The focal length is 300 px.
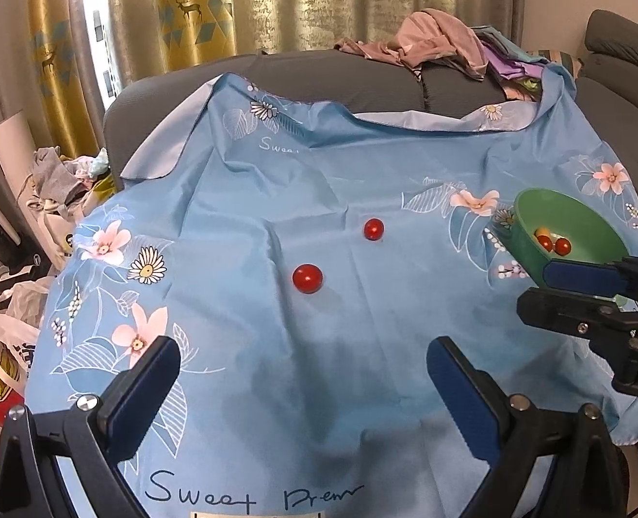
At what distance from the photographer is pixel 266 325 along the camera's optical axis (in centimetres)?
27.1

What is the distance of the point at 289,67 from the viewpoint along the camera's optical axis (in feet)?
1.818

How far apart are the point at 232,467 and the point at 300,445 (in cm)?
5.8

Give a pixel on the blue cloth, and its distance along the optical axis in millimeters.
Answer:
(258,180), 478 millimeters

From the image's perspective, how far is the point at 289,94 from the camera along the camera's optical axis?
0.550 meters

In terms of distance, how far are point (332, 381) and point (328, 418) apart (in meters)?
0.036

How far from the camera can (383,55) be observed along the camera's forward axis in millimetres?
597

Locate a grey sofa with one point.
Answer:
[355, 78]

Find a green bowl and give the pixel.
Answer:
[597,229]

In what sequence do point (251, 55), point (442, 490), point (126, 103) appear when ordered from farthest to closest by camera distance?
point (251, 55) → point (126, 103) → point (442, 490)

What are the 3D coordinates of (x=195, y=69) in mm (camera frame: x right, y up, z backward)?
(-279, 436, -540)

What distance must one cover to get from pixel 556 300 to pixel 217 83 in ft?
2.045

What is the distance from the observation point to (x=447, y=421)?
0.186m

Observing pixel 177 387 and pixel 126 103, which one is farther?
pixel 126 103

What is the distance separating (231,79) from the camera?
1.647 feet

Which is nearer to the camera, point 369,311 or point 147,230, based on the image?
point 369,311

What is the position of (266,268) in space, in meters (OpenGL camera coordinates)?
(-0.055, -0.010, -0.311)

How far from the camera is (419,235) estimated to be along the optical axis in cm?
38.8

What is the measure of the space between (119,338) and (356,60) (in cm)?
71.6

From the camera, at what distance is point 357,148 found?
59.8 centimetres
